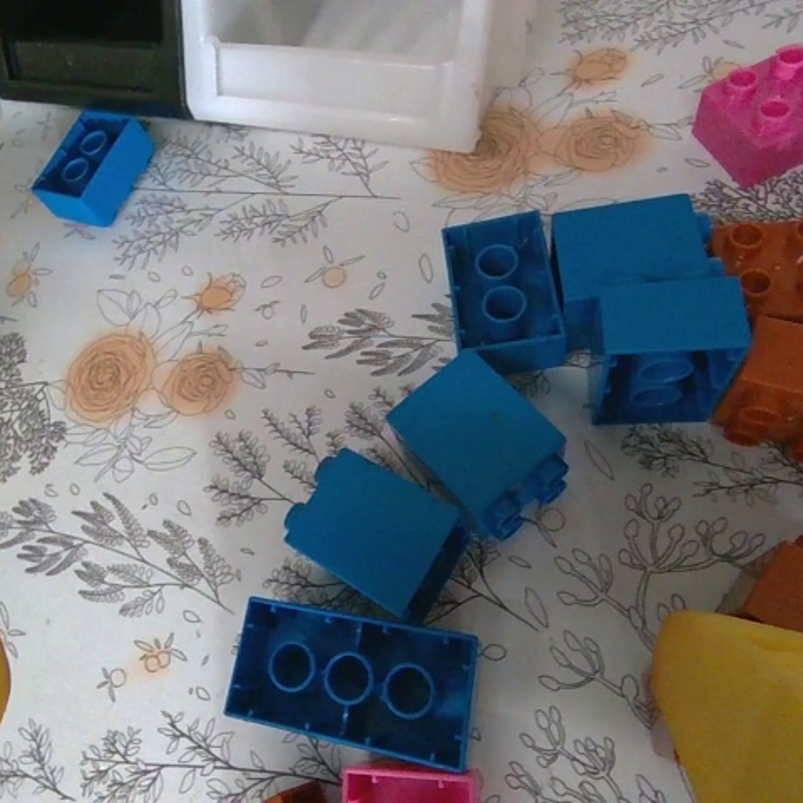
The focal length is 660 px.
[request] Which side would I find the orange-brown brick at (792, 392) on relative to my fingers, left or right?
a. left b. right
[reply] b
[request] How far are the gripper fingertips from the magenta-pink lego at (780, 112)?
a. 5.8 centimeters b. 11.3 centimeters c. 21.8 centimeters
[reply] c
[request] The orange-brown brick at (792, 392) — how far ahead of the fingertips along the approach axis?
a. 5.2 centimeters b. 7.4 centimeters
[reply] b
